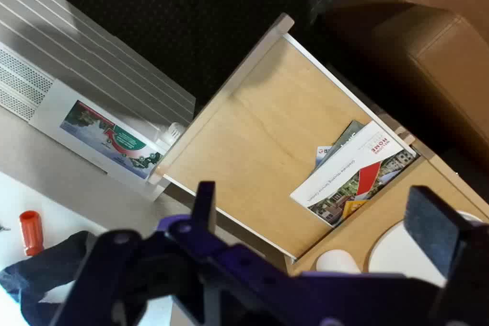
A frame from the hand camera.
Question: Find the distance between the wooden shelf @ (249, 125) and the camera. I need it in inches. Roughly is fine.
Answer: Around 26 in.

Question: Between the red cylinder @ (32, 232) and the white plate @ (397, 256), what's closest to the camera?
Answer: The red cylinder.

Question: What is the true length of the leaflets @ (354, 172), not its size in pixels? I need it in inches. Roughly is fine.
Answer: Around 9 in.

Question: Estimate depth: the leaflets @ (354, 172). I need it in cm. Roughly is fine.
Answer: Around 71 cm.

